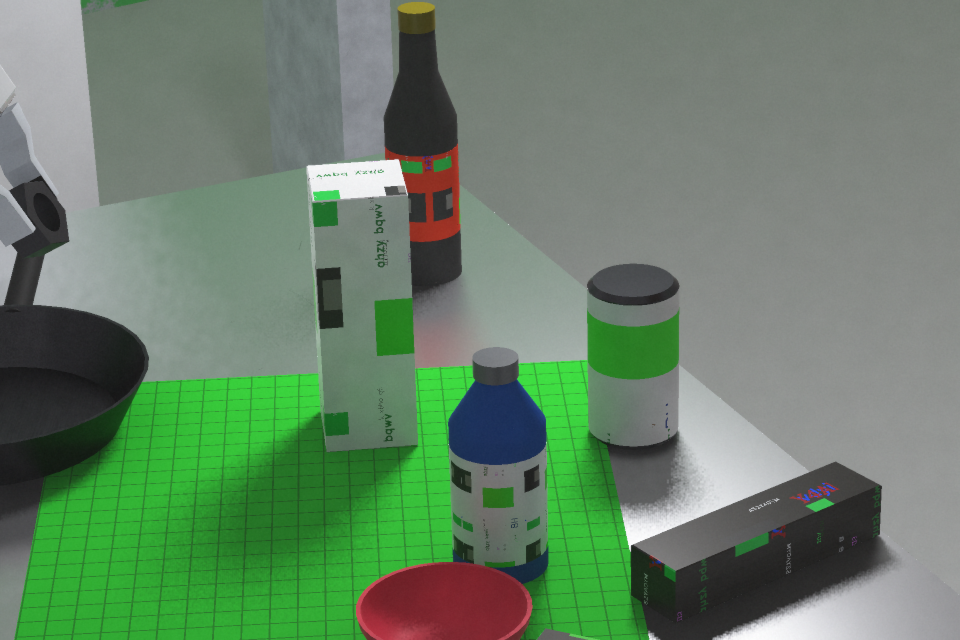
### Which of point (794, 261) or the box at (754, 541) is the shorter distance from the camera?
box at (754, 541)

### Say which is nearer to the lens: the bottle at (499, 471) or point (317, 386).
bottle at (499, 471)

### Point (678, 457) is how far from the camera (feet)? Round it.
6

